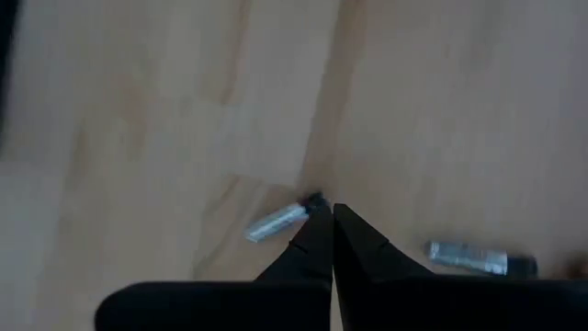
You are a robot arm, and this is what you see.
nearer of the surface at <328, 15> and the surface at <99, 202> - the surface at <328, 15>
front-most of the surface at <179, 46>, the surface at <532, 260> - the surface at <532, 260>
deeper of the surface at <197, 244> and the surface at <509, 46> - the surface at <197, 244>
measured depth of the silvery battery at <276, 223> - 153 mm
